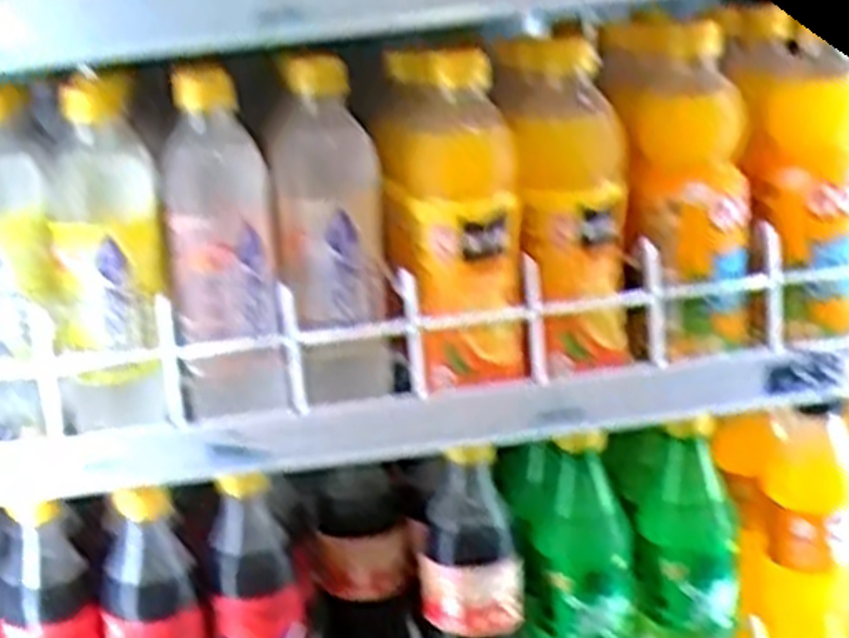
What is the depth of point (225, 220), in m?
0.669
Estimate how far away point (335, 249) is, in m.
0.684
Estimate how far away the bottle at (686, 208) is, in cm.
70.6
